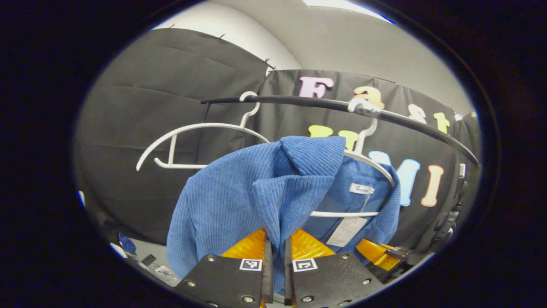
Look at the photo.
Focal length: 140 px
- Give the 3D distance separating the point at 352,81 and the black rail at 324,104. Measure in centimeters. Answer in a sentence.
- The Euclidean distance from the point at 352,81 to the black rail at 324,104 measures 100.0 centimeters.
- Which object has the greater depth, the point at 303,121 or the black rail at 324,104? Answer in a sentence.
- Of the point at 303,121 and the black rail at 324,104, the one farther from the camera is the point at 303,121.
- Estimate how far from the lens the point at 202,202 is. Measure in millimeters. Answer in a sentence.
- The point at 202,202 is at a depth of 133 millimeters.
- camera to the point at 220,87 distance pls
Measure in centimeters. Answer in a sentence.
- The point at 220,87 has a depth from the camera of 87.7 centimeters.
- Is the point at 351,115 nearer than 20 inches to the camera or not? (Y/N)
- N
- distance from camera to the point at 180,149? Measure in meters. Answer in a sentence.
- Relative to the camera, the point at 180,149 sits at a depth of 0.757 meters.
